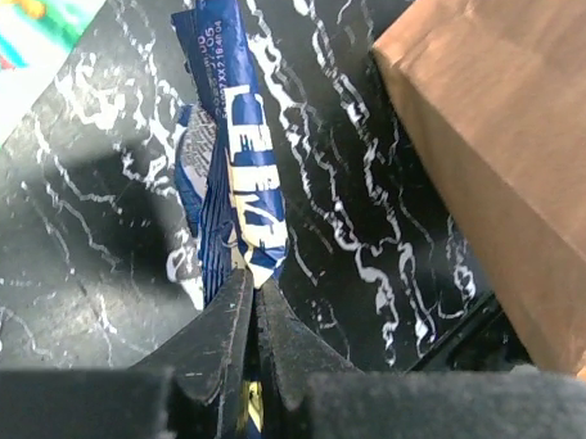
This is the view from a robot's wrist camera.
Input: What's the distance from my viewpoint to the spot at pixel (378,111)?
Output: 44.5 cm.
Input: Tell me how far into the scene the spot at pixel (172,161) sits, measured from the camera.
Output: 33.7 cm.
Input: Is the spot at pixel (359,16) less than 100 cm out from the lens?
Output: Yes.
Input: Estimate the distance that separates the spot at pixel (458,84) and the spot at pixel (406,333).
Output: 23.9 cm.
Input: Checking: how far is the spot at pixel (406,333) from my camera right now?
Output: 47.3 cm.
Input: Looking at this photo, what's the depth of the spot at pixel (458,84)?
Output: 33.2 cm.
